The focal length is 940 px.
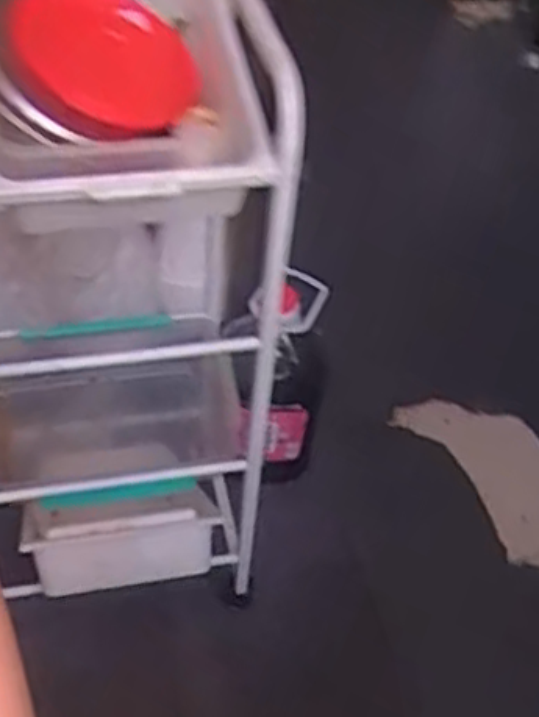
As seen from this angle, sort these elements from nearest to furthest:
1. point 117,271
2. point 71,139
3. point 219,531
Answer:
point 71,139, point 219,531, point 117,271

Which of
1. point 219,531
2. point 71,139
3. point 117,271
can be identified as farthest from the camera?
point 117,271

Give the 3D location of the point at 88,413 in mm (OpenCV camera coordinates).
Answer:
(-256, 79, 1320)

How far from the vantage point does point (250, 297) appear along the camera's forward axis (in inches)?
47.78

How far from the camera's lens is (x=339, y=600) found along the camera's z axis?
4.208 ft

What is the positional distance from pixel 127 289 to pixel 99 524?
15.57 inches

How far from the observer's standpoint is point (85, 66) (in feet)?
2.894

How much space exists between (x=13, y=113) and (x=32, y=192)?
0.206 feet

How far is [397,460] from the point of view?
4.706 feet

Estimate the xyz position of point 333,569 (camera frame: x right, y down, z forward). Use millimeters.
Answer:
(91, 299, 1305)

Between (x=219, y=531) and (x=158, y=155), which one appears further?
(x=219, y=531)

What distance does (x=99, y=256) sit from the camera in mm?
1159

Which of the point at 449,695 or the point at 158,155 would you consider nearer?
the point at 158,155

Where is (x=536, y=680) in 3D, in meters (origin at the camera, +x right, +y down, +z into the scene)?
(0.373, 0.449, 1.270)

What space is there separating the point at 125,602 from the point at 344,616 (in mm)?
319

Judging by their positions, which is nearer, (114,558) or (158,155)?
(158,155)

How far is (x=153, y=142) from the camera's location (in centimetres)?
76.6

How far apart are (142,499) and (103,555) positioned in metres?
0.099

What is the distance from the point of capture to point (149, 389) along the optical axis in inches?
51.20

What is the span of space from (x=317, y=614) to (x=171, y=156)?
2.369ft

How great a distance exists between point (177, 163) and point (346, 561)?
2.406ft

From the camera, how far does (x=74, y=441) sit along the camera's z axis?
4.188 feet

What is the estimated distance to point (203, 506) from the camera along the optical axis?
1112 mm
